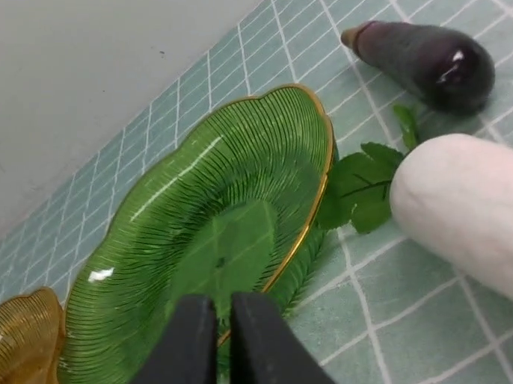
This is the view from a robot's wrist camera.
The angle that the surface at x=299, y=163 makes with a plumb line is 73 degrees.
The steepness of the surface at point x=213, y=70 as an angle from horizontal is 0 degrees.
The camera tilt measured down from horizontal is 27 degrees.
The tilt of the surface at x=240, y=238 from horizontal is 1 degree.
